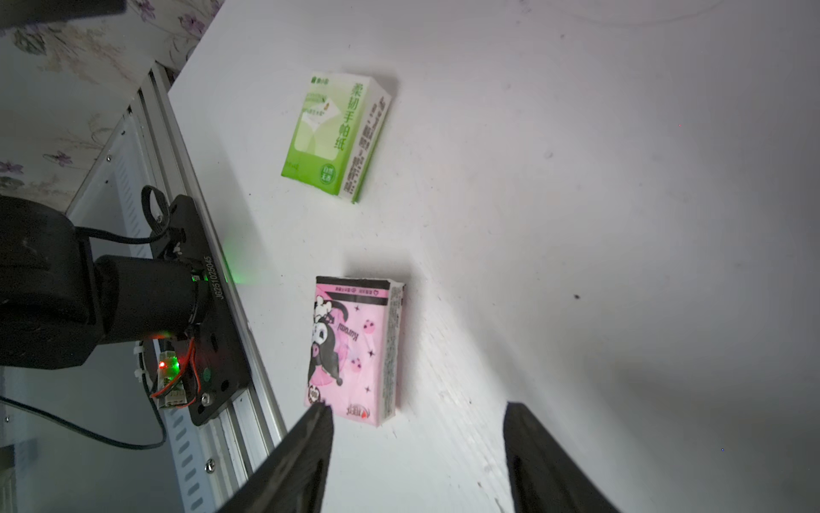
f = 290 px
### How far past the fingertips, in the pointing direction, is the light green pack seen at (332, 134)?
13.0 cm

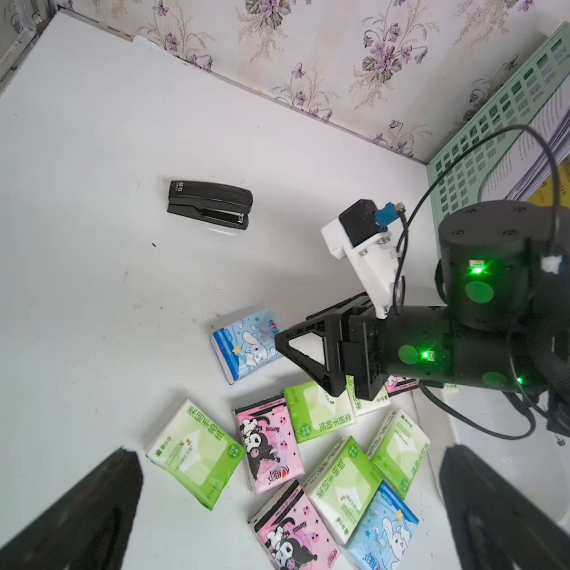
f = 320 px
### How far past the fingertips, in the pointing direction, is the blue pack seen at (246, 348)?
21.3 cm

